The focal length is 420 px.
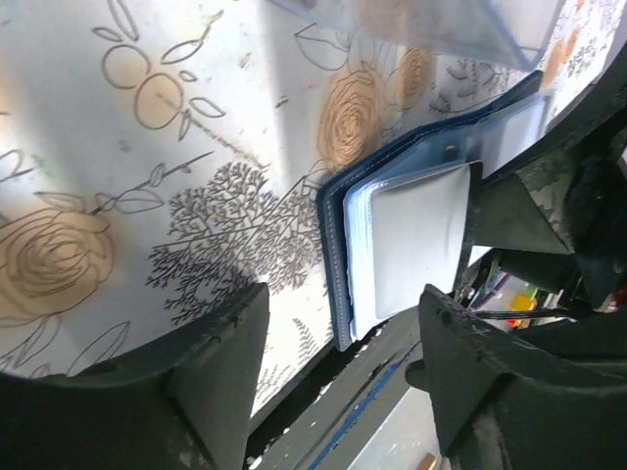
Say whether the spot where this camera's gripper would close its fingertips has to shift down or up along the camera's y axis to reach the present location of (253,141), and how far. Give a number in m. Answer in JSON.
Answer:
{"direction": "up", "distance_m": 0.048}

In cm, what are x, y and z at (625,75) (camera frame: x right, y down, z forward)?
(11.7, -6.0, 14.9)

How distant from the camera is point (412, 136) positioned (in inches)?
7.45

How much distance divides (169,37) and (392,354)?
0.822 feet

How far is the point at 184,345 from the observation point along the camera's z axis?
91 millimetres

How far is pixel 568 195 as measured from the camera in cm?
18.0

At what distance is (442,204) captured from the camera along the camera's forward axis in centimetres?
18.9

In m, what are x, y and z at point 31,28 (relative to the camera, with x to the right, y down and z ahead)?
(-0.049, -0.036, 0.077)

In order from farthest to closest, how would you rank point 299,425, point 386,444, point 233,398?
point 386,444 → point 299,425 → point 233,398

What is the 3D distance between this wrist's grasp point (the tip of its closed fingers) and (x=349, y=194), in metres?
0.039

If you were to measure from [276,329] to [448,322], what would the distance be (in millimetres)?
85

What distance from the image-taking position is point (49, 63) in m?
0.081

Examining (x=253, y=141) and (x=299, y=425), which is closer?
(x=253, y=141)

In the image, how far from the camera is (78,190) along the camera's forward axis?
0.307ft

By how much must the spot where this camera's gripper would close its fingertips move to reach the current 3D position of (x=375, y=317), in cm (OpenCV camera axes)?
(2.2, 2.1, 5.9)

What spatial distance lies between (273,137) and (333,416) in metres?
0.190

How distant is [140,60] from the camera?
0.304 ft

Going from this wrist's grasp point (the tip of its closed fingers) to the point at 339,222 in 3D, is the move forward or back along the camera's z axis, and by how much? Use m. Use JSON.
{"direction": "forward", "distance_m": 0.022}

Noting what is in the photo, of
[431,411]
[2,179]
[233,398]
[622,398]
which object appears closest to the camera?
[622,398]

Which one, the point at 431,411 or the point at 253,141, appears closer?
the point at 253,141

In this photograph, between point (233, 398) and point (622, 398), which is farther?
point (233, 398)

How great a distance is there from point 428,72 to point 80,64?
143 millimetres

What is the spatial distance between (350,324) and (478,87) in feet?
0.491

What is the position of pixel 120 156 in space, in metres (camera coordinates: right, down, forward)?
(-0.043, -0.018, 0.097)

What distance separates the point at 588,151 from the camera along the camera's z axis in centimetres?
16.6

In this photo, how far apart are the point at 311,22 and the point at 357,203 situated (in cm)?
6.7

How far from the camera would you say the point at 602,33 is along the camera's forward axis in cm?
41.3
